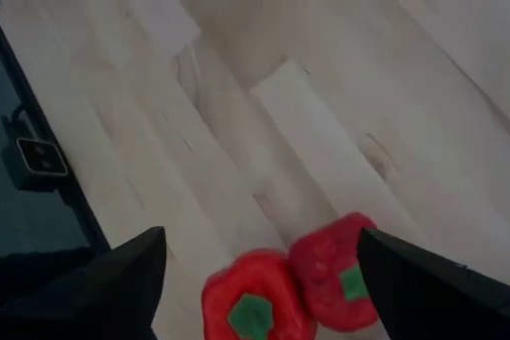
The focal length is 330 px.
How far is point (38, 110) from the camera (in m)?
0.374
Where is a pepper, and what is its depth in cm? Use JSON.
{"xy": [259, 324], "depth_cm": 20.0}
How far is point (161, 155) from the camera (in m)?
0.319
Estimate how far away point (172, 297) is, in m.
0.303
